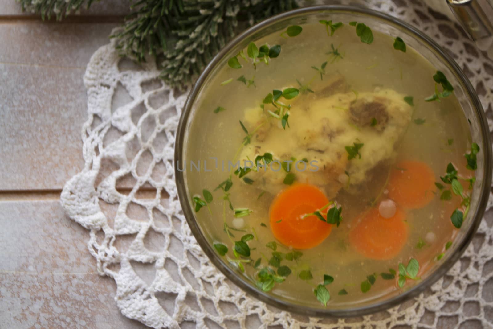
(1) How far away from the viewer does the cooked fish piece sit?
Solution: Its depth is about 30.1cm.
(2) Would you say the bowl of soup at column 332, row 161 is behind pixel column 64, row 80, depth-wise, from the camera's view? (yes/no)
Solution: No
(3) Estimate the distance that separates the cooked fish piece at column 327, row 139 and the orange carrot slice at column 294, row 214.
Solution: Roughly 4.0cm.
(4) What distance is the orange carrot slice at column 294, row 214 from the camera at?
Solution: Roughly 30.3cm.
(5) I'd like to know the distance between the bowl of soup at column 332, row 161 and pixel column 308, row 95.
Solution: Around 3.4cm, point to point.
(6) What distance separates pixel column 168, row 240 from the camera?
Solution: It's about 34.2cm away.
